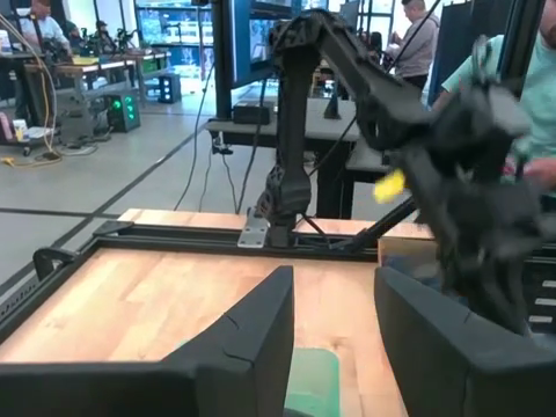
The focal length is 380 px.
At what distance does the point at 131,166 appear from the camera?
152.64 inches

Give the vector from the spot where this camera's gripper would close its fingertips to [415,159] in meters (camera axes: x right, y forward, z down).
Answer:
(0.129, 0.278, -0.072)

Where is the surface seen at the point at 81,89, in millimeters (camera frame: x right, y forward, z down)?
(-2280, 4456, -1381)

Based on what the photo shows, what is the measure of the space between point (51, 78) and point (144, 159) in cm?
134.2

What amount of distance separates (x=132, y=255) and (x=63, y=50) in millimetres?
4484

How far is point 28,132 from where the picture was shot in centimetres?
413.9

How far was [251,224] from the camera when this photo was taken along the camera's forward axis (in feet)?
2.634

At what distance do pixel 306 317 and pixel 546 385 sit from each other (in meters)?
0.559

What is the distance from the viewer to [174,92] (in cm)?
565.2

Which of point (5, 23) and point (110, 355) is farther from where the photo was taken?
point (5, 23)

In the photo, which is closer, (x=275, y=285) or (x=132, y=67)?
(x=275, y=285)

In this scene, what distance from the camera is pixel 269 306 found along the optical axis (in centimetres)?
7.9

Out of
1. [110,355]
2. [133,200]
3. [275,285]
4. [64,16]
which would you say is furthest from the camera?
[64,16]

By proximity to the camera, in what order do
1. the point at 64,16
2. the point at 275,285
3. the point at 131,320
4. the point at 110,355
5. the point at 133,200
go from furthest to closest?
the point at 64,16 > the point at 133,200 > the point at 131,320 > the point at 110,355 > the point at 275,285

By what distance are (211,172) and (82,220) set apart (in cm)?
126.9

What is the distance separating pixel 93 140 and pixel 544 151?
4842mm

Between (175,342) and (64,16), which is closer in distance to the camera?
(175,342)

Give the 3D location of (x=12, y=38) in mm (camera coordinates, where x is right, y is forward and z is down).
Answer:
(-2637, 3829, -1685)

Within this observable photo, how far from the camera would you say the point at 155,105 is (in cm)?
592.1

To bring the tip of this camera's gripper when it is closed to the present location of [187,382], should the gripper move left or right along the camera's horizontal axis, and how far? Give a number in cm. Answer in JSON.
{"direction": "left", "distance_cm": 2.4}

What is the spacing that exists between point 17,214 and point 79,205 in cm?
40.6

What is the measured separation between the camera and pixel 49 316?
580 millimetres

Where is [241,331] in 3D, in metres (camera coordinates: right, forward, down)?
(-0.007, 0.068, 0.022)

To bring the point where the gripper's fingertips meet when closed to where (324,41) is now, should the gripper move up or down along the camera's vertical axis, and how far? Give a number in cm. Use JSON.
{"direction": "up", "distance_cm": 24.3}

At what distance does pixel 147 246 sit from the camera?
2.478 ft

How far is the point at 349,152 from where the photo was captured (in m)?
1.104

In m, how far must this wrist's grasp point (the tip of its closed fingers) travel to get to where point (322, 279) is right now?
0.575
